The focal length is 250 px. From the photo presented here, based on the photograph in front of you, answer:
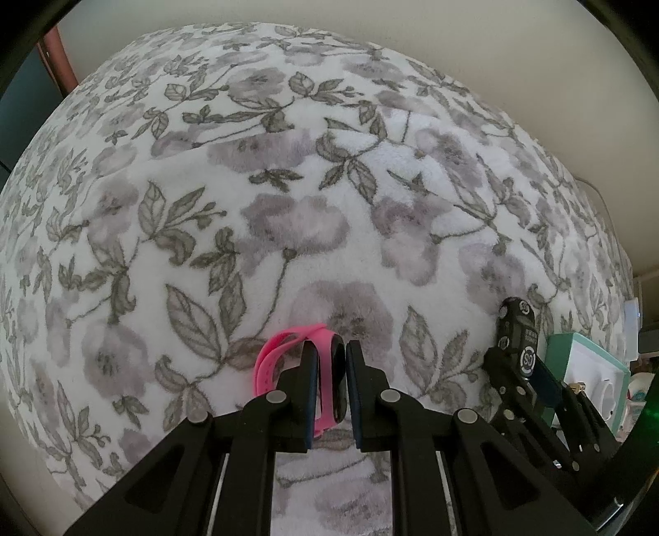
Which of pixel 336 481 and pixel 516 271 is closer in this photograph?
pixel 336 481

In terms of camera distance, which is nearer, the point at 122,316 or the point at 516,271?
the point at 122,316

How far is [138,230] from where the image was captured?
14.6 cm

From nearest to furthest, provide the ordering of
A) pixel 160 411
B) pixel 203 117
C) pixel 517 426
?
pixel 517 426, pixel 160 411, pixel 203 117

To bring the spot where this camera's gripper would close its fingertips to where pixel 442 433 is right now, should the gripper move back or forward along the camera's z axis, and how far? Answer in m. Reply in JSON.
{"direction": "back", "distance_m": 0.069}

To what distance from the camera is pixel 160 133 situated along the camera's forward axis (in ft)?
0.55

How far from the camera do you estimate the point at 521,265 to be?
0.553 ft

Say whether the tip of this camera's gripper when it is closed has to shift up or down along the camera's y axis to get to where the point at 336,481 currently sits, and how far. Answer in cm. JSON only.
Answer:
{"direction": "down", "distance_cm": 9.4}

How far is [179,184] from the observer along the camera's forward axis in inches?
6.10

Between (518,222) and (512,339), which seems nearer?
(512,339)

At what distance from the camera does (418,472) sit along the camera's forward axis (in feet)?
0.15

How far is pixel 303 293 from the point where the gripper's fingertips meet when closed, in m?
0.04

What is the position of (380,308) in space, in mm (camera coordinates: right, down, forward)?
(32, 16, 156)

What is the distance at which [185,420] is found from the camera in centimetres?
6.0

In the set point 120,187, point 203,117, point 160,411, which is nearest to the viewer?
point 160,411

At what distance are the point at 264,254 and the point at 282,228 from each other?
0.069 ft

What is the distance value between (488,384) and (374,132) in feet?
0.73

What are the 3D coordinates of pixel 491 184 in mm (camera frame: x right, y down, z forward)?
(156, -94, 192)

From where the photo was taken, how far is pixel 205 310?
143 millimetres

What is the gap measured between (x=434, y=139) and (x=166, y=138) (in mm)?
249

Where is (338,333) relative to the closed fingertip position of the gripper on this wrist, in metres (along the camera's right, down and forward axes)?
(0.006, -0.005, 0.019)

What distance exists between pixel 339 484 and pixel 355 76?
36.7cm

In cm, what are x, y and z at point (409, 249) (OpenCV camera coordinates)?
(5.6, -2.3, 16.7)

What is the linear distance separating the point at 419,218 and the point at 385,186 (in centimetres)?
3.5

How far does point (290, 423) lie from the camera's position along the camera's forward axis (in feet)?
0.22

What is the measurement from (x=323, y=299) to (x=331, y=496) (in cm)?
13.5

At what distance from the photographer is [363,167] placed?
17.6 centimetres
